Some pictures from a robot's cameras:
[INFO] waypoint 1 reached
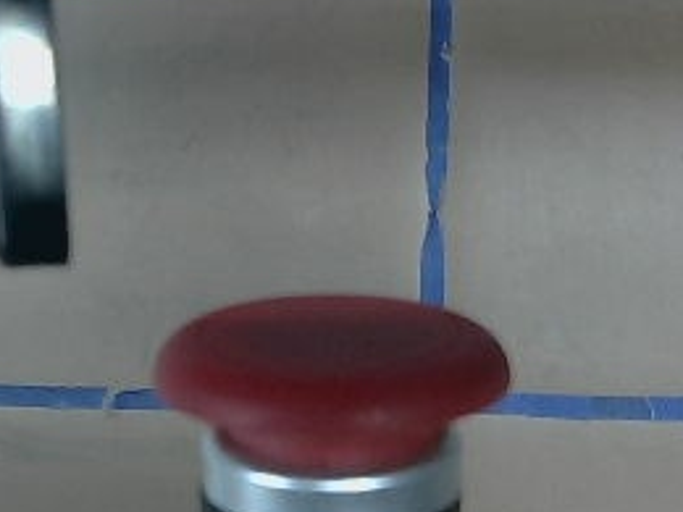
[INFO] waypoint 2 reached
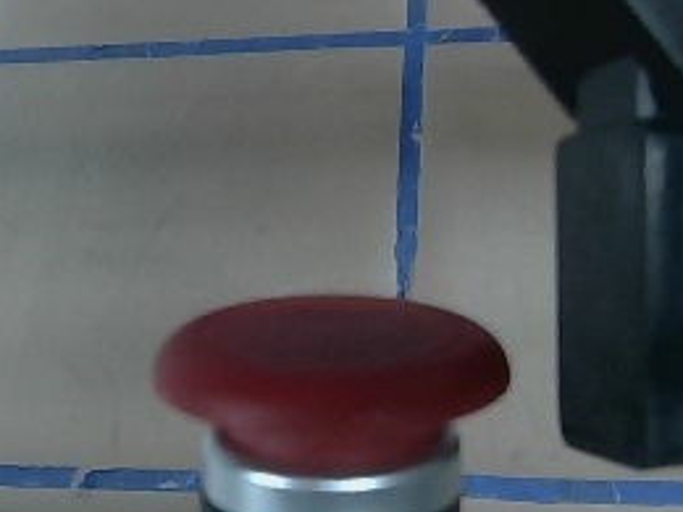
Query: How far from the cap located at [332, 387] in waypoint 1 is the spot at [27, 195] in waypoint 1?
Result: 3.5 cm.
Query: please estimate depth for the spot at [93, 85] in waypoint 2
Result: 62.3 cm.
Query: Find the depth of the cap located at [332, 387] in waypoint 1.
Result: 11.6 cm.
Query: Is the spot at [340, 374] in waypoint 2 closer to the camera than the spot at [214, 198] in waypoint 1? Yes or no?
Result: Yes.
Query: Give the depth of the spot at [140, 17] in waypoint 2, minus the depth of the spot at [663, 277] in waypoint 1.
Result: 13.7 cm.
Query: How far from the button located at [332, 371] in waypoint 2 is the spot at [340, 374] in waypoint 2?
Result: 0.1 cm.
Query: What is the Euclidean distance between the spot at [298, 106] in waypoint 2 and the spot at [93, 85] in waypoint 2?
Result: 10.9 cm.
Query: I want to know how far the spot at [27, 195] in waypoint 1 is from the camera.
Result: 11.7 cm.
